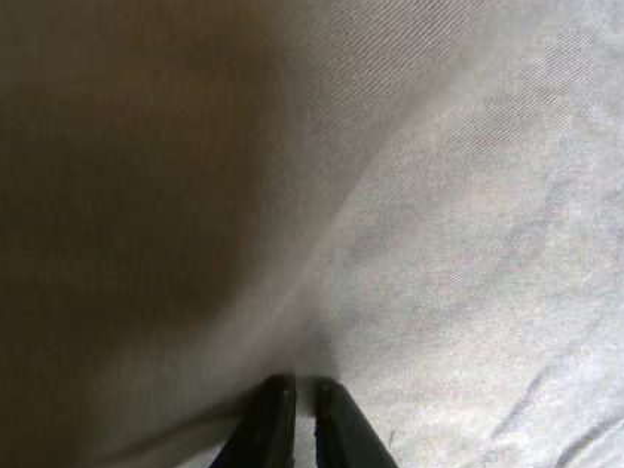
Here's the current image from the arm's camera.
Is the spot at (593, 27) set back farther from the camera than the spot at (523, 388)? No.
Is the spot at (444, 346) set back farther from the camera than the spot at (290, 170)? Yes.
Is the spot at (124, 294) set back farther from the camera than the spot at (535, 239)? No.
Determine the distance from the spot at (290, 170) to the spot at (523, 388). 8.6 cm.
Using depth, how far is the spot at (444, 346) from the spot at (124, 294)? 7.0 cm.
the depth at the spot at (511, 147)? 10.1 cm.
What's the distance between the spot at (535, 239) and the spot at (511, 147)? 2.4 cm.
